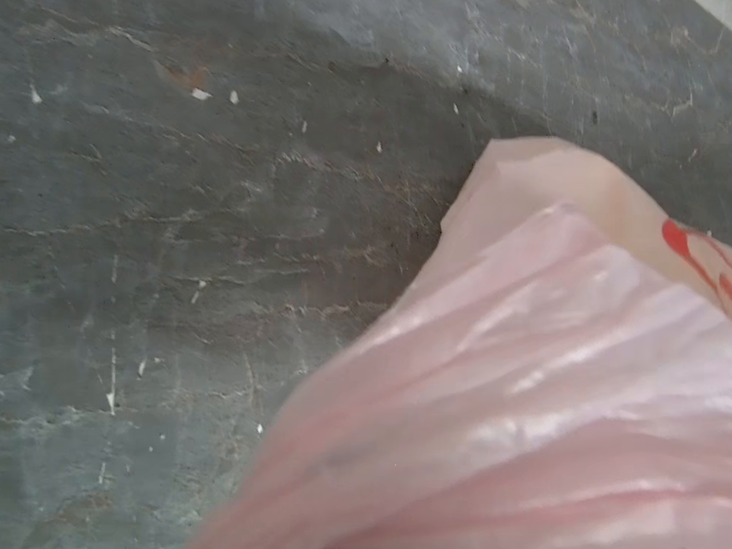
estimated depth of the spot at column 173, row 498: 18.1 cm
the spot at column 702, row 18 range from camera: 42.4 cm
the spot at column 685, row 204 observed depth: 36.4 cm
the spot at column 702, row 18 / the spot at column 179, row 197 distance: 47.7 cm
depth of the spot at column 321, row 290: 21.5 cm
